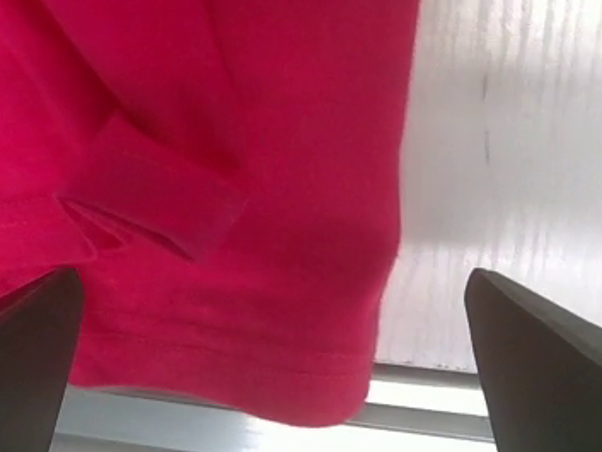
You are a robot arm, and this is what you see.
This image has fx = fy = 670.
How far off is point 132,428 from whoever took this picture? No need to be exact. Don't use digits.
two hundred thirty-two millimetres
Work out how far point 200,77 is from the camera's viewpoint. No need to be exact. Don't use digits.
one hundred sixty-nine millimetres
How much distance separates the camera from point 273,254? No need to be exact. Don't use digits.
one hundred ninety-six millimetres
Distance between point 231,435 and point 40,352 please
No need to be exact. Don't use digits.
one hundred eighteen millimetres
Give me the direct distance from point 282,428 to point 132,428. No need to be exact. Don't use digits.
fifty-three millimetres
